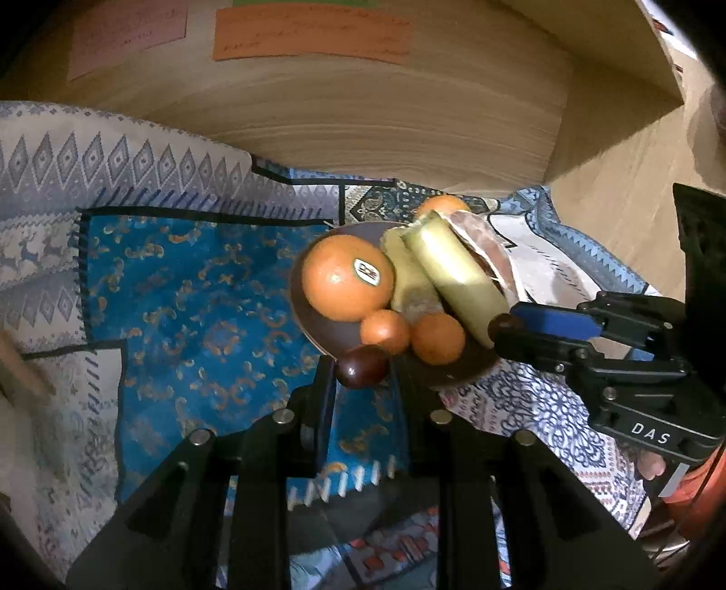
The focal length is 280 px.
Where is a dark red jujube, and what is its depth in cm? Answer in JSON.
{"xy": [362, 366], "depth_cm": 11.4}
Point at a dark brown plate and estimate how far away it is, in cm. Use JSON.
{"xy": [318, 327], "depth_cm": 19.0}
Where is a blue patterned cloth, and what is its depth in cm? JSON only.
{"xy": [191, 309], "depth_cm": 19.6}
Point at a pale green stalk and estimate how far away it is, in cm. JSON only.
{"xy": [454, 277], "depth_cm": 18.7}
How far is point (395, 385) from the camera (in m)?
0.098
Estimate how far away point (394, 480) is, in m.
0.132
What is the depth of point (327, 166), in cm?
29.2
